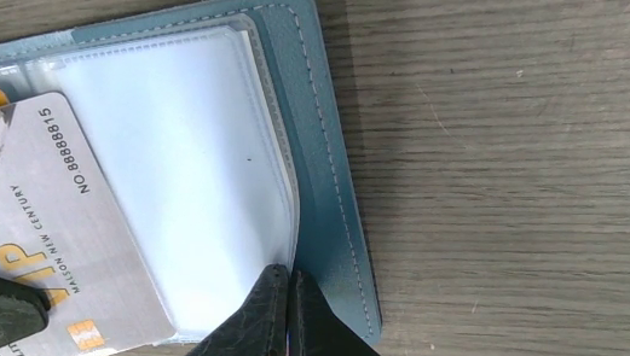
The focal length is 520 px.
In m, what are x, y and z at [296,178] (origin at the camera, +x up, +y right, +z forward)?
(0.000, -0.005, 0.132)

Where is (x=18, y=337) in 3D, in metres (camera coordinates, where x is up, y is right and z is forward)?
(-0.048, -0.089, 0.149)

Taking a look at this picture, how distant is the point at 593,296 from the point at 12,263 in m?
0.161

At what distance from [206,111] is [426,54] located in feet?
0.170

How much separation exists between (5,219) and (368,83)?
0.104 m

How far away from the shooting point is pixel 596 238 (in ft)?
0.425

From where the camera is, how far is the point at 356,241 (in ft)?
0.458

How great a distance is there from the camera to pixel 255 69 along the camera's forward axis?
119mm

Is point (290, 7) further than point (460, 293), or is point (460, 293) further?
point (460, 293)

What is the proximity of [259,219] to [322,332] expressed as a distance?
50 millimetres

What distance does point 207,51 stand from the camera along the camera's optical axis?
0.390 ft

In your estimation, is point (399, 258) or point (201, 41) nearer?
point (201, 41)

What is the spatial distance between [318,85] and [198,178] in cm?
4.0

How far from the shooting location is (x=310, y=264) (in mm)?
143

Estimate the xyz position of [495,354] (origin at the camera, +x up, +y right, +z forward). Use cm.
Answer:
(-5.3, 5.4, 15.3)

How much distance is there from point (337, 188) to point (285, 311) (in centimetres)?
3.6

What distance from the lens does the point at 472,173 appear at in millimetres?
128

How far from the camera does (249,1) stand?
0.116 meters

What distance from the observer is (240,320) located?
0.101 metres

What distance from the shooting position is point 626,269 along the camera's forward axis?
0.433ft
